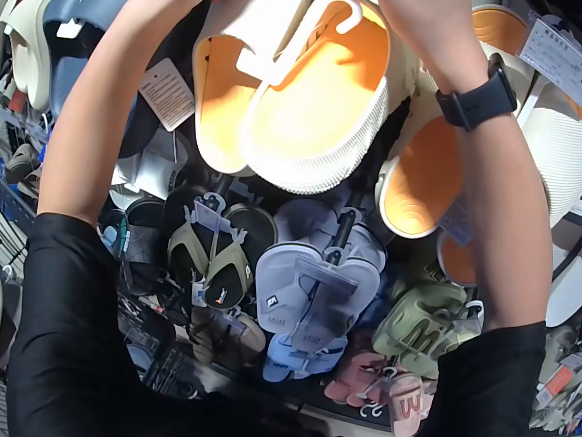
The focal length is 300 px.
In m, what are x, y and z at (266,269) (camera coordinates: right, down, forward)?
(-0.041, 0.087, 0.506)

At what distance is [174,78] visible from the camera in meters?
0.26

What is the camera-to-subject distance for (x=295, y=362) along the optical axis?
2.419 ft

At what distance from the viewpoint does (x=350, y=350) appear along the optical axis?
786 millimetres

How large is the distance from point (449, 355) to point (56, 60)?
0.61 m

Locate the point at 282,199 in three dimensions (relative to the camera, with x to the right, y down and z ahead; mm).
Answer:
(-15, -33, 504)

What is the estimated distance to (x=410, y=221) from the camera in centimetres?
32.9

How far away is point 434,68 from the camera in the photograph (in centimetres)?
15.6

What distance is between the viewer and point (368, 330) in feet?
2.61

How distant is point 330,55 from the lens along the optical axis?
9.47 inches

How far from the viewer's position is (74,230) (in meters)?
0.22

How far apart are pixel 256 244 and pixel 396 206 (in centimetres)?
27.4

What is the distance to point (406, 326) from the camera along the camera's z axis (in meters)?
0.49

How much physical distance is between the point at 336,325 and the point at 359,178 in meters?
0.28

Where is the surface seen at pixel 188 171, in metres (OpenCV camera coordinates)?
(-0.200, -0.091, 0.560)
